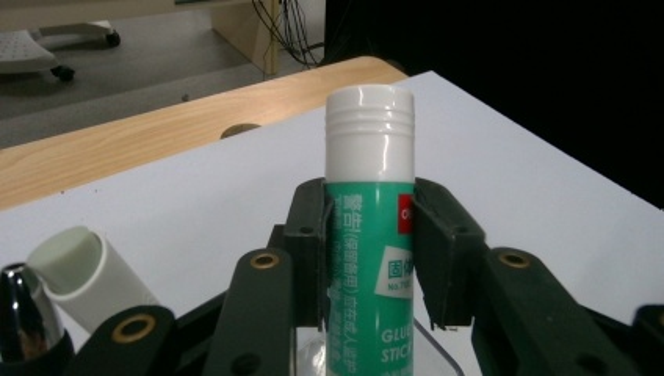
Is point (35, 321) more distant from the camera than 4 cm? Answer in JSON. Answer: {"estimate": true}
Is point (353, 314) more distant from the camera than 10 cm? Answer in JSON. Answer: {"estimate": false}
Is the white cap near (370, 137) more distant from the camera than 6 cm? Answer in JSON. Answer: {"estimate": true}
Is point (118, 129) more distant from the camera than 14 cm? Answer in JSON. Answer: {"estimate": true}
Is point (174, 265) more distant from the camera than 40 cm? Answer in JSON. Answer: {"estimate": false}
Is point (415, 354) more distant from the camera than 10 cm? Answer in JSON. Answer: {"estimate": true}
